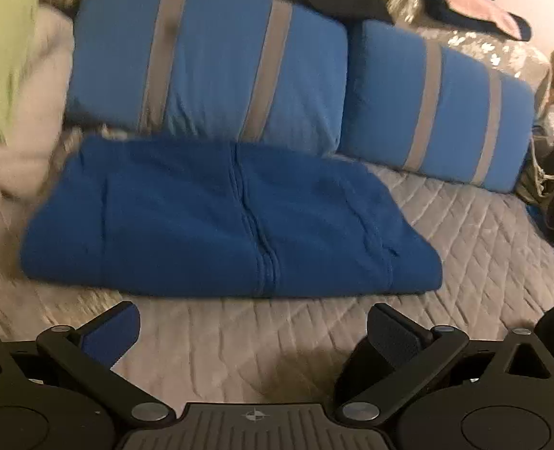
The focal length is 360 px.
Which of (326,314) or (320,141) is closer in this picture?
(326,314)

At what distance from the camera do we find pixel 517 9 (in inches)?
33.59

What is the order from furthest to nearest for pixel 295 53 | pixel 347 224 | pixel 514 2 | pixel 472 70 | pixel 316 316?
1. pixel 514 2
2. pixel 472 70
3. pixel 295 53
4. pixel 347 224
5. pixel 316 316

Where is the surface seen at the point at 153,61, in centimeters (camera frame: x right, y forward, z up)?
(-20.6, 52.6, 27.9)

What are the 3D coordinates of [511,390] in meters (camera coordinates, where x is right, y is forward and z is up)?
(0.052, 0.059, -0.036)

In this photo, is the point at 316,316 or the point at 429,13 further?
the point at 429,13

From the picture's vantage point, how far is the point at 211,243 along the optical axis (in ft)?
1.184

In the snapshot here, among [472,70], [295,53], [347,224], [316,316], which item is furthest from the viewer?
[472,70]

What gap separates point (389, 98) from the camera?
0.685 m

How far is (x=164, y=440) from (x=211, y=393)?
25.6 centimetres

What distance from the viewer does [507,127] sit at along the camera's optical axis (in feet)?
2.456

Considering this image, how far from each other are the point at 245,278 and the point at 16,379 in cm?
29.8

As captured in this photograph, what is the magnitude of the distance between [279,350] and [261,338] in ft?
0.071

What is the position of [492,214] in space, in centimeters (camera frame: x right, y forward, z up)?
(51.0, 72.0, 2.4)

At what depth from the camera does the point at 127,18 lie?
487mm

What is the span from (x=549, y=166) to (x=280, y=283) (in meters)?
0.906

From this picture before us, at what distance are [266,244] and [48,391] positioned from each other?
1.112 feet

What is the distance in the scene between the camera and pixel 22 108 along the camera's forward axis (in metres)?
0.364

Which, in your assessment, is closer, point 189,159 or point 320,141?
point 189,159

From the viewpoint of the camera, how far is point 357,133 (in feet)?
2.329

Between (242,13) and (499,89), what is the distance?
648mm

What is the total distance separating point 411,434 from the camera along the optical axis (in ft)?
0.173

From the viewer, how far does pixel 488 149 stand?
0.761 metres
